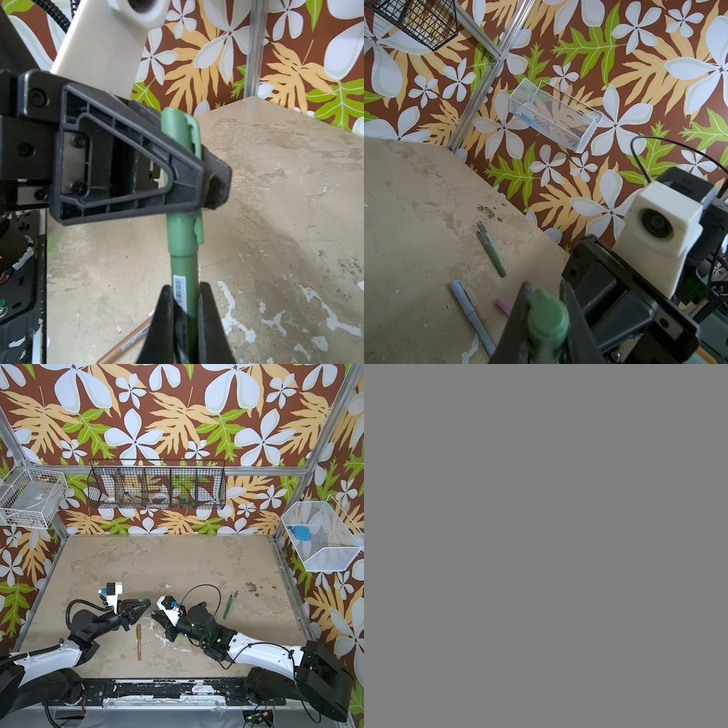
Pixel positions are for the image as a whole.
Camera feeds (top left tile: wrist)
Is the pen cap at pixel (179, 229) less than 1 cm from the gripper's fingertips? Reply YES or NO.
NO

